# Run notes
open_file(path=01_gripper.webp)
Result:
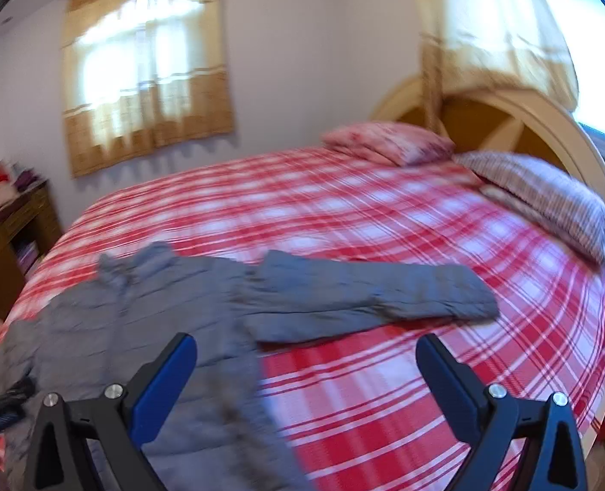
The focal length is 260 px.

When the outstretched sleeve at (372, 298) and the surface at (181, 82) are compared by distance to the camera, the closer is the outstretched sleeve at (372, 298).
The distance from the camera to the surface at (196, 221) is 68.6 cm.
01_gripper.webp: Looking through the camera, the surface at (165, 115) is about 166.4 cm away.
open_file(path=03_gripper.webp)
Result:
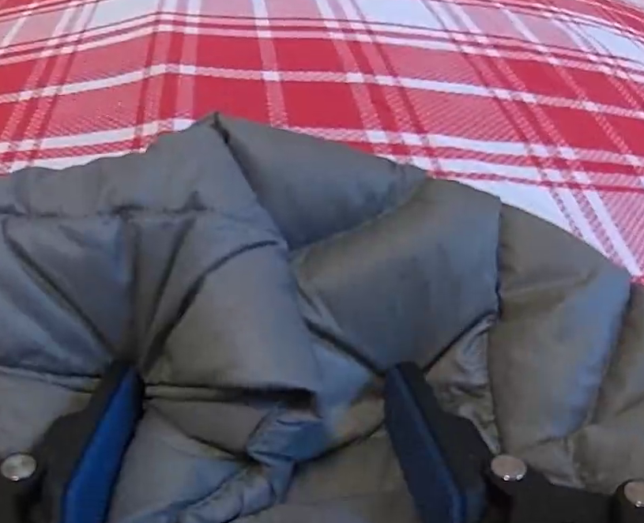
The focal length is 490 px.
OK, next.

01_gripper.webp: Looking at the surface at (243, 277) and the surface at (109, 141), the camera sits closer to the surface at (243, 277).
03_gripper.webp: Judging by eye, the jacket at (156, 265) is 10.2 cm from the camera.
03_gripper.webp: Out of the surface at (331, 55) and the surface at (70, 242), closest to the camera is the surface at (70, 242).
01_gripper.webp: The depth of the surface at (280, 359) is 29.8 cm.
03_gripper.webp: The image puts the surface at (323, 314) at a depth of 10.5 cm.
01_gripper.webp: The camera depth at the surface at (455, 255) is 46.0 cm.
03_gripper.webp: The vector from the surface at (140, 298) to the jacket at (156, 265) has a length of 0.8 cm.
